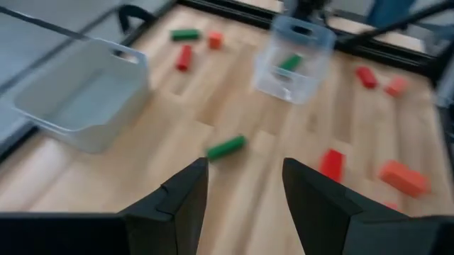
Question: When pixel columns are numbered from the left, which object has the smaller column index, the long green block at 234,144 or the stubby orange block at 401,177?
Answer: the long green block

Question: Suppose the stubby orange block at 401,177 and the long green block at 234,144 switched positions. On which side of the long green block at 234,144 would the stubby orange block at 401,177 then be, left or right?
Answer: left

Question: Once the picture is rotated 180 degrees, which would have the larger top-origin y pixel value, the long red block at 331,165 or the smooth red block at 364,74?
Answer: the smooth red block

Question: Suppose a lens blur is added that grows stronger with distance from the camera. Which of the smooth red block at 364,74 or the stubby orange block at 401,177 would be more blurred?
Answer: the smooth red block

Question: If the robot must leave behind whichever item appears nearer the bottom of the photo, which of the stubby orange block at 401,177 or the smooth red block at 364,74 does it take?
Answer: the smooth red block

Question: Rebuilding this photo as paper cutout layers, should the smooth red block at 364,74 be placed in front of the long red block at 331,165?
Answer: no

